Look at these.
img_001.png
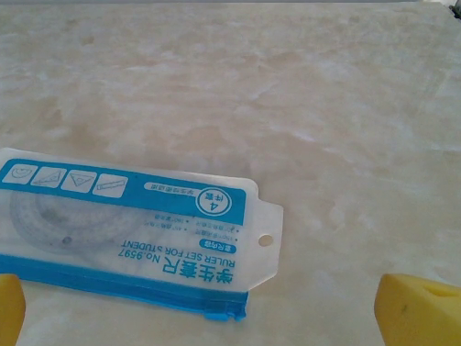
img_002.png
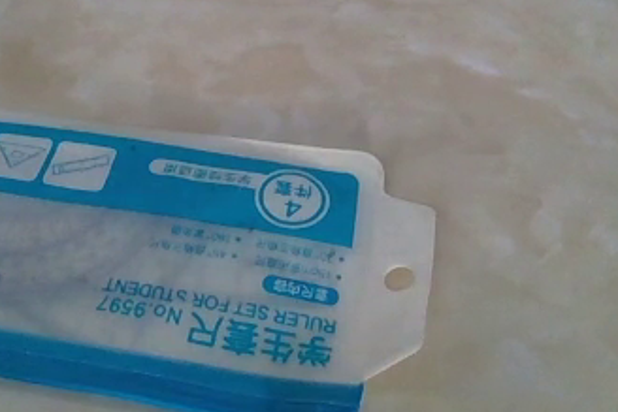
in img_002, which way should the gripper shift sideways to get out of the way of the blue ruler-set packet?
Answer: right
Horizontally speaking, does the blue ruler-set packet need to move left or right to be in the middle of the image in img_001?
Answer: right
